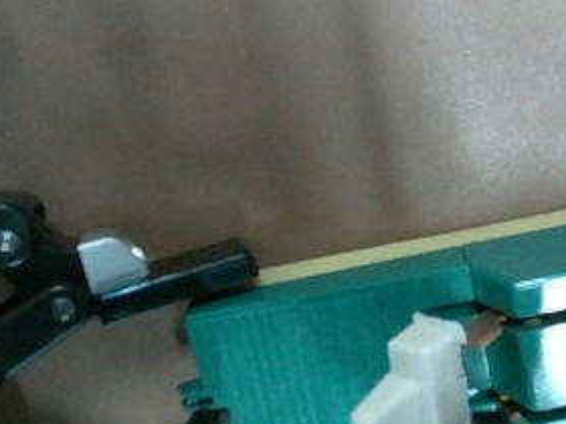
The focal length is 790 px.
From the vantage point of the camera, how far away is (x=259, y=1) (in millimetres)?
197

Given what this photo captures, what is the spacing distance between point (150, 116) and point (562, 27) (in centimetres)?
10.8

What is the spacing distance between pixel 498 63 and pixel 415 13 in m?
0.025

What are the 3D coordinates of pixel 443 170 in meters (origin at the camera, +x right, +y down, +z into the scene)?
(0.042, -0.011, 0.200)

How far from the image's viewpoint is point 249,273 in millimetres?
190

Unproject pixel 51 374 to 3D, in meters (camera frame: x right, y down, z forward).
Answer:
(-0.062, 0.044, 0.224)

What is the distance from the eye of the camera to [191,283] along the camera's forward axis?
0.188 metres

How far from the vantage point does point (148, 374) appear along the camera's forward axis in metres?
0.221

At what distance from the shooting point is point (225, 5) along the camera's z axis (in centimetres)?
19.8

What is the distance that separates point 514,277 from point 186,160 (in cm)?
9.0

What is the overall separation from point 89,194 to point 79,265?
0.032 meters

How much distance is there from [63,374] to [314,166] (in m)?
0.089

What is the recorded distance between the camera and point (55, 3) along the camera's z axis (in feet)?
0.665

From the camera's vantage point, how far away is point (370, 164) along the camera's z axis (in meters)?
0.202

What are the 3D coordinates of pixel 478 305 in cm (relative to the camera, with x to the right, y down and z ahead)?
(4.5, 2.2, 17.6)

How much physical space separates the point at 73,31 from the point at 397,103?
0.083 metres

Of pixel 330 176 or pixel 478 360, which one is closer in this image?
pixel 478 360

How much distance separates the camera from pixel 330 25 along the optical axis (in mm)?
196

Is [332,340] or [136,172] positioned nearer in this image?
[332,340]

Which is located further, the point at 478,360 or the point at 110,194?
the point at 110,194

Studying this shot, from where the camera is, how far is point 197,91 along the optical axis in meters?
0.203
